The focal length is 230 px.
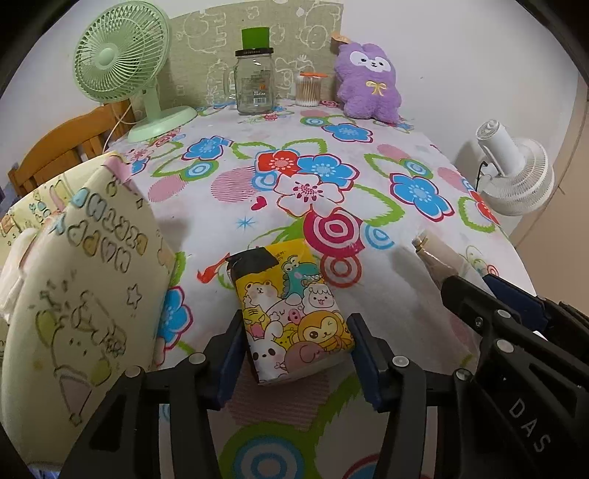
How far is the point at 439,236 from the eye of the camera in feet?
0.593

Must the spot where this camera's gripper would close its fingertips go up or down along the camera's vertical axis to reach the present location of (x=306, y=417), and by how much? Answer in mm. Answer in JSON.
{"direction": "down", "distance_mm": 50}

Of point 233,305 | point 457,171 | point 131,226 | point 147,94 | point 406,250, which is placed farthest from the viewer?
point 147,94

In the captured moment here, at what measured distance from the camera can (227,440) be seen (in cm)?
8.8

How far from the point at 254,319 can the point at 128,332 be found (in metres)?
0.068

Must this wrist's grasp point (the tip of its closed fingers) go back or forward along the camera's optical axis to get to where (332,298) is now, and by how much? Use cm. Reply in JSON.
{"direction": "back", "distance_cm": 2.0}

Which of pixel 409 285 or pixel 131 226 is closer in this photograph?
pixel 131 226

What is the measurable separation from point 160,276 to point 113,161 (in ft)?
0.257

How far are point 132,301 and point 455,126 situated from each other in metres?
0.810

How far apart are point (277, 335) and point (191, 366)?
4.1 cm

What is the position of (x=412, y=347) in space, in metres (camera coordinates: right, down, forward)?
(0.073, 0.057, 0.122)

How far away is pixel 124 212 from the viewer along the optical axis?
0.291 ft

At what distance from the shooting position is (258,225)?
0.599 feet

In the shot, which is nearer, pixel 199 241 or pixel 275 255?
pixel 275 255

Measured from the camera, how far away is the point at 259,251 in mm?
127

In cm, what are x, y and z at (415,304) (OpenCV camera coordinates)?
(8.2, 3.2, 14.0)

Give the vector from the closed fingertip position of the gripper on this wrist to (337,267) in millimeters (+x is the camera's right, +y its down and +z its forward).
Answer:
(29, -28, 28)

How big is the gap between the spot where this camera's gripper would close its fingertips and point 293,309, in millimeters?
27

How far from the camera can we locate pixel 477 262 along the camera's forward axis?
0.537 feet

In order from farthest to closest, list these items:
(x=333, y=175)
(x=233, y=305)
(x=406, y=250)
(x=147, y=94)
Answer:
(x=147, y=94) > (x=333, y=175) > (x=406, y=250) > (x=233, y=305)

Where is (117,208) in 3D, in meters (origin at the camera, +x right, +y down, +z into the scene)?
(-0.087, -0.024, 0.083)

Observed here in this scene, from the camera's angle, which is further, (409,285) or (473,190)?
(473,190)

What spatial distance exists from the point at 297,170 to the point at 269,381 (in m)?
0.209

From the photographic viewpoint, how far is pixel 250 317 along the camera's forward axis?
0.340ft

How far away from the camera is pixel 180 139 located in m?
0.314

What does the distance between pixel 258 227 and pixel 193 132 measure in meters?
0.287

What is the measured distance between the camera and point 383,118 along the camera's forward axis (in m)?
0.368
